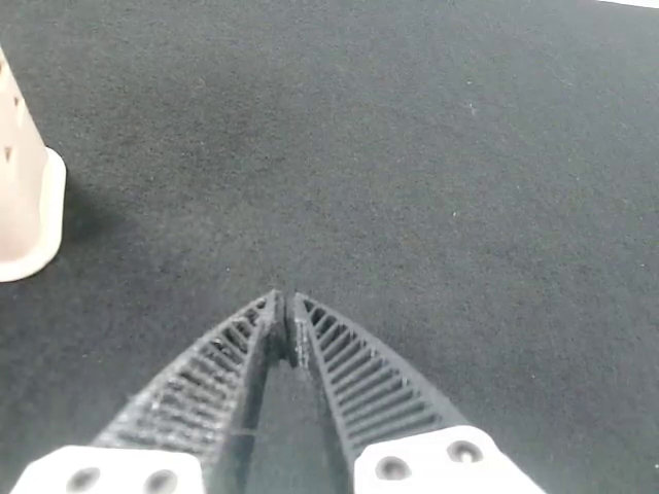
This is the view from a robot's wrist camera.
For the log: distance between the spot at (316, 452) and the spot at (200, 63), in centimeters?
About 20.8cm.
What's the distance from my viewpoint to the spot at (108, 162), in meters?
Roughly 0.217m.
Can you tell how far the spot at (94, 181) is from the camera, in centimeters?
It's about 21.0cm away.
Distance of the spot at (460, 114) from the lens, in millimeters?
Its depth is about 260mm.
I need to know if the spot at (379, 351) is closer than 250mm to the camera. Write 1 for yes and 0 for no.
1
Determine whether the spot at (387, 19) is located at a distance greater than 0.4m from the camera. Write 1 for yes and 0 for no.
0
